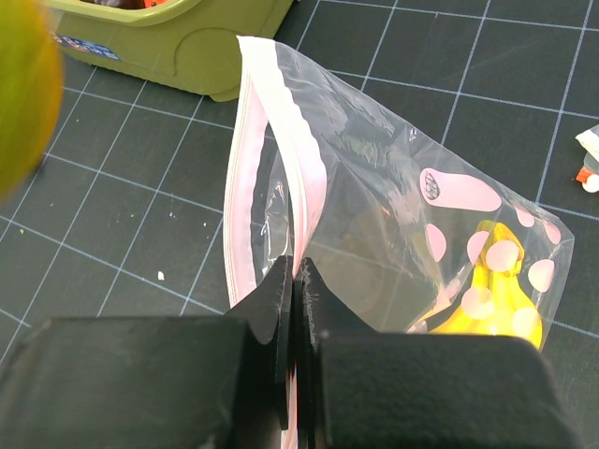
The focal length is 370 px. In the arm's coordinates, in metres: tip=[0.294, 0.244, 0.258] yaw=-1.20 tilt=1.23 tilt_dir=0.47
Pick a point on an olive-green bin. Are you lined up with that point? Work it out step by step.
Olive-green bin: pixel (180, 44)
Spot straight below the gripper: (356, 319)
Offset right in the image ≈ -0.152 m
Offset up in the image ≈ 0.260 m
Image right, in the arm's axes = (cos(yaw), sin(yaw)) = (cos(-1.20), sin(-1.20)) = (0.362, -0.932)
Image up, in the arm's axes = (-sin(yaw), cos(yaw)) = (0.932, 0.362)
Move = offset right · image right + offset up · image up = -0.152 · (0.362, -0.932) + 0.260 · (0.932, 0.362) = (0.187, 0.236) m
Goal = tip + move = (0.294, 0.244) + (0.187, 0.236) = (0.481, 0.480) m
Distance to move = √(0.187² + 0.236²) = 0.301 m
Lined up (within 0.02 m)? 0.301 ≥ 0.02, so no
